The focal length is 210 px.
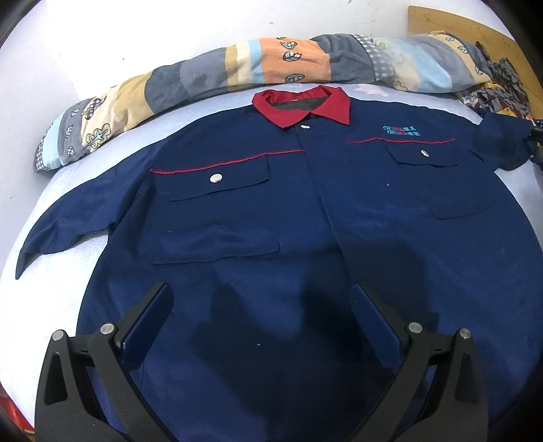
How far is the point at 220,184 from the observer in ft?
0.719

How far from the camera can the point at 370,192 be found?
17.5 centimetres

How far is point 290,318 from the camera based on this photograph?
0.123 m

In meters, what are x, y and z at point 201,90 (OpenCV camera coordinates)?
(-0.148, -0.327, 0.431)

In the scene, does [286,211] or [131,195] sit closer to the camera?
[286,211]

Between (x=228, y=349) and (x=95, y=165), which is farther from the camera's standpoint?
(x=95, y=165)

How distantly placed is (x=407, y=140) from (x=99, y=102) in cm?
75.6

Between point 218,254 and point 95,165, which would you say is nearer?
point 218,254

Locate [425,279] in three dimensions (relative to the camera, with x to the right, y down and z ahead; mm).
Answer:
(121, 42, 113)

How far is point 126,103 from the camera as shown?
407mm

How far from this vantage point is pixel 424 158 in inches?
7.71

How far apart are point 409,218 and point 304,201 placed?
9.8 cm

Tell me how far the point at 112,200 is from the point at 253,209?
0.623 ft

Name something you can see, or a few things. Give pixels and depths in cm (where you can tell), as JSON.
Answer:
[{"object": "pale blue bed", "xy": [68, 183]}, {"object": "rolled patchwork quilt", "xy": [237, 71], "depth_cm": 39.8}, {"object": "white wall", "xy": [169, 30]}]

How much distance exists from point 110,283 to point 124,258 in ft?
0.095

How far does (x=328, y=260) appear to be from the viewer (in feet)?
0.465

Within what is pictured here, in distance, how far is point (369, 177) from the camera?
18.7 centimetres

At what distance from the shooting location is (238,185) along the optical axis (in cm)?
21.3
